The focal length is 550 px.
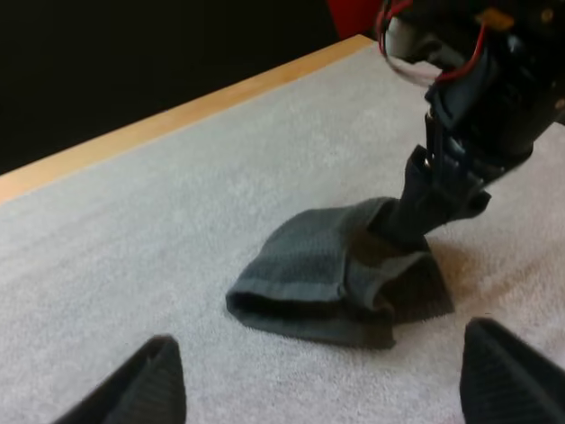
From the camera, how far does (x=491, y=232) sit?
0.540 m

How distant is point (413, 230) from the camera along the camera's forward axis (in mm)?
407

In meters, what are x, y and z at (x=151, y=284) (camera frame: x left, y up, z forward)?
(0.119, -0.065, 0.501)

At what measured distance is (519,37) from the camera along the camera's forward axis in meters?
0.263

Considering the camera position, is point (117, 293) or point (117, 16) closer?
point (117, 293)

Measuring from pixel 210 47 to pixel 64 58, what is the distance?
247 mm

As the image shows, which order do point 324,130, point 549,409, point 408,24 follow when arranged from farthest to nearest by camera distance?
1. point 324,130
2. point 408,24
3. point 549,409

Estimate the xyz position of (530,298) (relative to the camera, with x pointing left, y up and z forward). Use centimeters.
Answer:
(-21.6, -7.6, 47.6)

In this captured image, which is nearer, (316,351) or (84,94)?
(316,351)

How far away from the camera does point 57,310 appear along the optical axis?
48.1 centimetres

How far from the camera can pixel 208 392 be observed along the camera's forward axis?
1.372ft

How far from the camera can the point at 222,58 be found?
100.3cm

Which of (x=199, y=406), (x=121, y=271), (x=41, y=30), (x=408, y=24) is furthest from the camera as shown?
(x=41, y=30)

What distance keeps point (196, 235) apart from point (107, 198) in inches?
4.58

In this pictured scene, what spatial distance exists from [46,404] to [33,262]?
156 mm

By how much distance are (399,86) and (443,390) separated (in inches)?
18.37

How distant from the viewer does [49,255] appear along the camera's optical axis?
0.530 m

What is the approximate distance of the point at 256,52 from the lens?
3.376 feet

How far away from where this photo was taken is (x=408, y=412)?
1.307ft

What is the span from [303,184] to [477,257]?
0.647 ft

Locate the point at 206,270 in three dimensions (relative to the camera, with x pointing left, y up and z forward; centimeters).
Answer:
(7.1, -5.5, 51.2)

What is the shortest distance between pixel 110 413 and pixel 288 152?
1.927 ft

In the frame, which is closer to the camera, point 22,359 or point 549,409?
point 549,409
